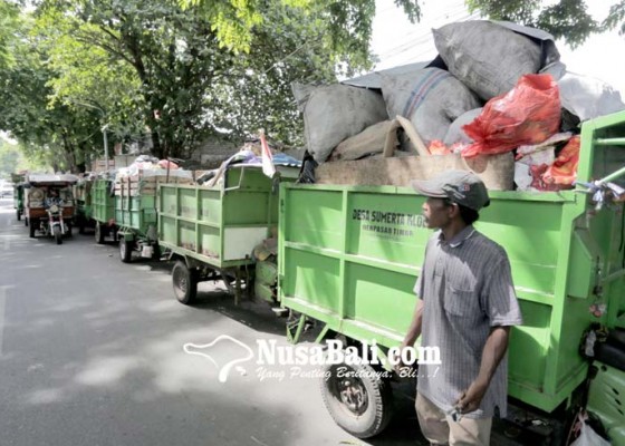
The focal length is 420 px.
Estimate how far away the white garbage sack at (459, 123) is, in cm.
269.5
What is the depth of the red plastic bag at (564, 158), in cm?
208.5
